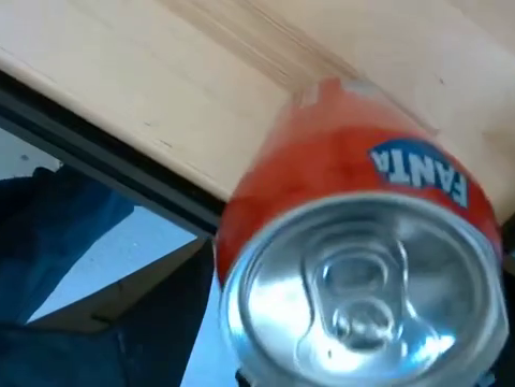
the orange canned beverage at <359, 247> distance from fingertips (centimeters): 4.0
